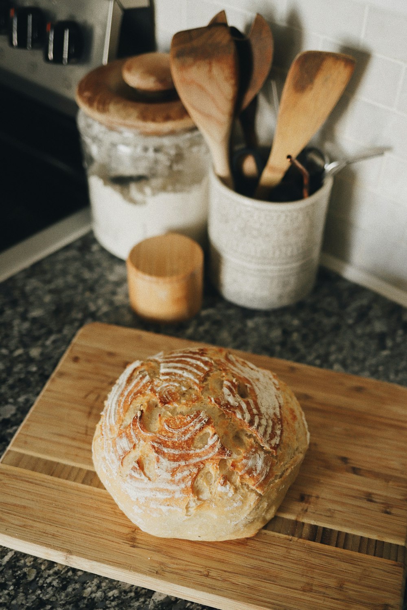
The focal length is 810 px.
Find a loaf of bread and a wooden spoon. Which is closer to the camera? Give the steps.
Loaf of bread: at (198, 444), depth ~ 77.1 cm
Wooden spoon: at (209, 86), depth ~ 88.2 cm
Depths: 77.1 < 88.2
Answer: loaf of bread
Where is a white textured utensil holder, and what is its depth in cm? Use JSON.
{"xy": [264, 246], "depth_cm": 93.3}
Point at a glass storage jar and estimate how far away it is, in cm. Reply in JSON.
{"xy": [141, 161], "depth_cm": 96.6}
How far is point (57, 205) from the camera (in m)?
1.144
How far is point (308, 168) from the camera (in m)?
0.941
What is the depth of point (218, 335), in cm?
98.9
